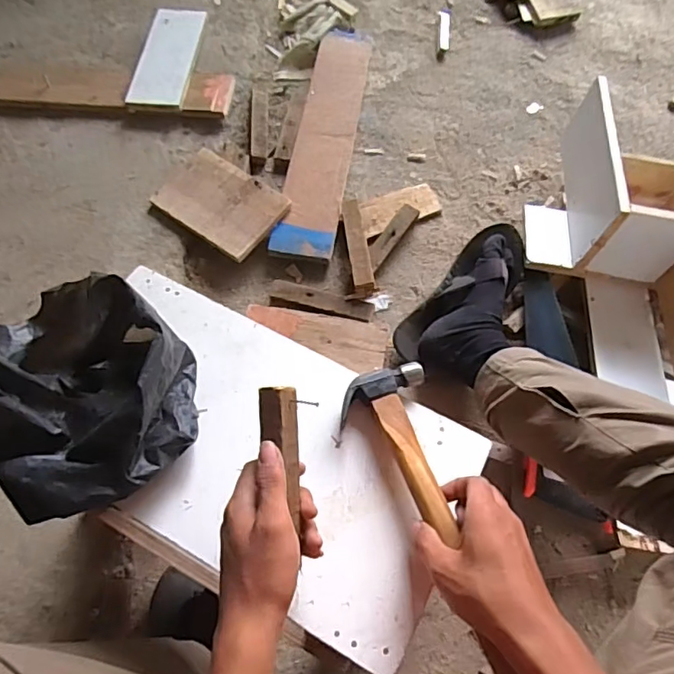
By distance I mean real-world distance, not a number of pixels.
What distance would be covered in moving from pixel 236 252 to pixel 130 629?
552 mm

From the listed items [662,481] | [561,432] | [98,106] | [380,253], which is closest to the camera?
[662,481]

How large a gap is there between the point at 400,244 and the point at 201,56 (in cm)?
57.1

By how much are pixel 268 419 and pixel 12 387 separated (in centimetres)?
24.5

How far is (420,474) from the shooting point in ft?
1.54

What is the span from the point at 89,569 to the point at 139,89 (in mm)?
831

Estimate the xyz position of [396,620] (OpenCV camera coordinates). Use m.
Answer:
(0.050, 0.237, 0.446)

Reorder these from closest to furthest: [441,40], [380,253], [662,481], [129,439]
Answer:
[129,439] → [662,481] → [380,253] → [441,40]

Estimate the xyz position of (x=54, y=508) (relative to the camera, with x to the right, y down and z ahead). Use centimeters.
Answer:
(-24.4, 14.8, 46.0)

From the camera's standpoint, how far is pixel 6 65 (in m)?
1.08

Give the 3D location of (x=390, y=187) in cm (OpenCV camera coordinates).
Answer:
(9.8, -27.5, 98.1)

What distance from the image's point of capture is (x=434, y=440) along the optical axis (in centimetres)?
51.9

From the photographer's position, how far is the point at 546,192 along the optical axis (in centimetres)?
97.7

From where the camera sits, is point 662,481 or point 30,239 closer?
point 662,481

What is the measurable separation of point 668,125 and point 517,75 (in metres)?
0.31

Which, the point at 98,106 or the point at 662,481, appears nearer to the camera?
the point at 662,481

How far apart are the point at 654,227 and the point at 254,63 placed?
817 mm

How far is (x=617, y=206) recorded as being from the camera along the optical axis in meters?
0.74

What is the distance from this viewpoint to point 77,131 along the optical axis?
39.51 inches

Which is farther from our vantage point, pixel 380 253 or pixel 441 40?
pixel 441 40

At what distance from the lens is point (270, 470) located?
1.271 feet

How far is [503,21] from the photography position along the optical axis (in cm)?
116.9

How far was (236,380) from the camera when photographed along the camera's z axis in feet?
1.79
